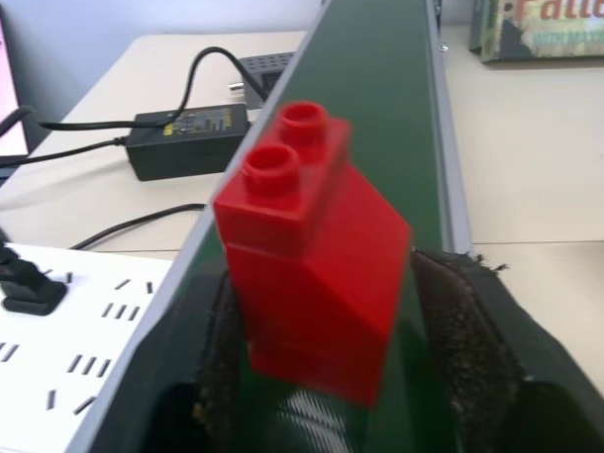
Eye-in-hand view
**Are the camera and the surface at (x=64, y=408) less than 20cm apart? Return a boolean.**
True

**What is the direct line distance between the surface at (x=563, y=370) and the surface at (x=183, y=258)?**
~11.2cm.

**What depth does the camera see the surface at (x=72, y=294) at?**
~19.0cm.

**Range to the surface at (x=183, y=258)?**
~13.6cm.

